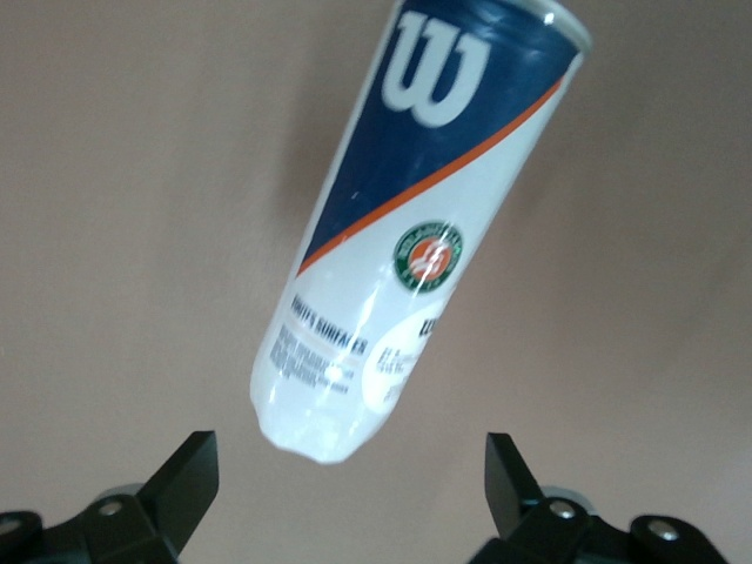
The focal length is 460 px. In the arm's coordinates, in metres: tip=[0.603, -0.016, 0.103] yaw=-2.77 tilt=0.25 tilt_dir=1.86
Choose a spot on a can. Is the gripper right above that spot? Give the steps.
Can: pixel (468, 79)
Going straight down, the gripper lands at: (357, 401)
Error right in the picture ≈ 0.041 m
Error up in the picture ≈ 0.127 m
Picture right, in the arm's axes = (cos(yaw), sin(yaw)) = (cos(-2.77), sin(-2.77)) = (-0.932, -0.363)
Picture up, in the arm's axes = (-sin(yaw), cos(yaw)) = (0.363, -0.932)
Move = error right × picture right + error up × picture up = 0.041 × (-0.932, -0.363) + 0.127 × (0.363, -0.932) = (0.008, -0.133) m
Goal = tip + move = (0.603, -0.016) + (0.008, -0.133) = (0.611, -0.149) m
Length of the move = √(0.008² + (-0.133)²) = 0.133 m
Lined up (within 0.02 m)? 0.133 ≥ 0.02, so no
